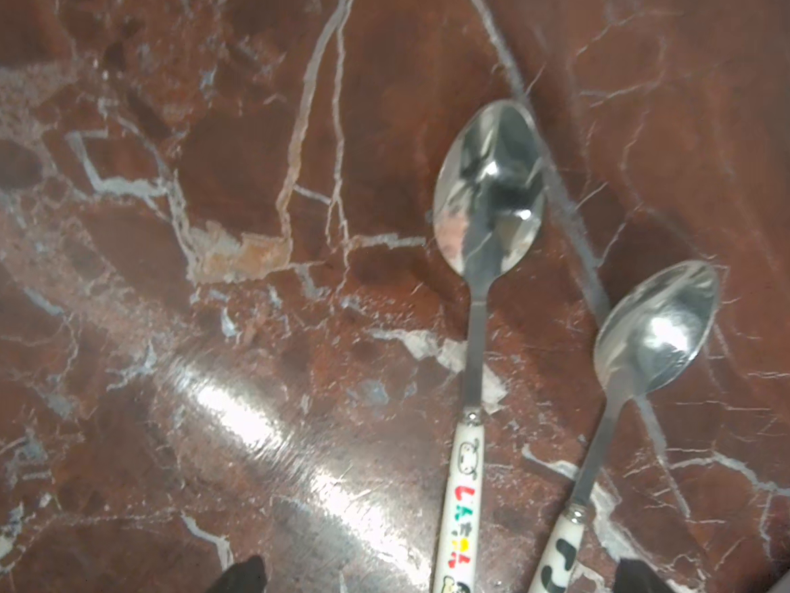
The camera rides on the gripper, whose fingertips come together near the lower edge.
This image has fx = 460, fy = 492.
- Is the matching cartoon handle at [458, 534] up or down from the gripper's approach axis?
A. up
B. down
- B.
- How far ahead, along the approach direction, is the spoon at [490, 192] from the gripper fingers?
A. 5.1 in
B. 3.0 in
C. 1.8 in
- B.
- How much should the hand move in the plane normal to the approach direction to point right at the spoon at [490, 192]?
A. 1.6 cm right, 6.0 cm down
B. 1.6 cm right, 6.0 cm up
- B.
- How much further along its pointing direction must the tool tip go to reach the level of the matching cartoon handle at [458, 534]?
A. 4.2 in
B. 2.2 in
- B.
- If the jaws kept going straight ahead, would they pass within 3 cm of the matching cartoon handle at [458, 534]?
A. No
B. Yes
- A.
